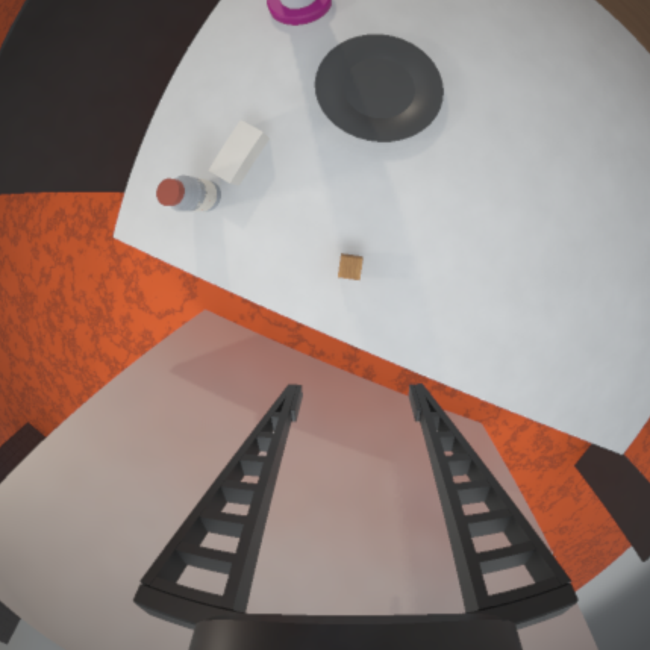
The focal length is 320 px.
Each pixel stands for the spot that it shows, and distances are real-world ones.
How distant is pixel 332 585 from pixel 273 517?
159 millimetres

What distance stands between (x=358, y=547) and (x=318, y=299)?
0.45 meters

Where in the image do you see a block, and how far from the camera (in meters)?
[238, 153], 0.334 meters

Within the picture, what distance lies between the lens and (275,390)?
2.800 ft

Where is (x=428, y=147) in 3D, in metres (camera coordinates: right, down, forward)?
(0.127, -0.227, 0.346)

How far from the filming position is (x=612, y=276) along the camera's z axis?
371mm

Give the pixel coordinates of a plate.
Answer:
(379, 88)

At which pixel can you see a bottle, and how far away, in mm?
(188,194), 307 mm

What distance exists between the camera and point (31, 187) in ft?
1.41

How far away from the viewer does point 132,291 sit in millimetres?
1102

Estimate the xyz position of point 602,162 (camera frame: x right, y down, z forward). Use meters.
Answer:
(0.429, -0.259, 0.314)

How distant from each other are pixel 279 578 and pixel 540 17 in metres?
0.97

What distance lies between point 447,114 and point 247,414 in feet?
2.32

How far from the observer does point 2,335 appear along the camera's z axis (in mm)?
1264

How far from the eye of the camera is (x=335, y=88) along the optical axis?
12.67 inches

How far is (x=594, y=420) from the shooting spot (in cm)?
46.3

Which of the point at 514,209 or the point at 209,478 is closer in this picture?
the point at 514,209

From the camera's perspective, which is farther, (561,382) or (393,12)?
(561,382)

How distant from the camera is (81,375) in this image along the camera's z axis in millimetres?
1267

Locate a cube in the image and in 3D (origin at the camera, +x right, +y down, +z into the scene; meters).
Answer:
[350, 267], at (0.031, -0.070, 0.378)

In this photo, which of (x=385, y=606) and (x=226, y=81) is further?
(x=385, y=606)
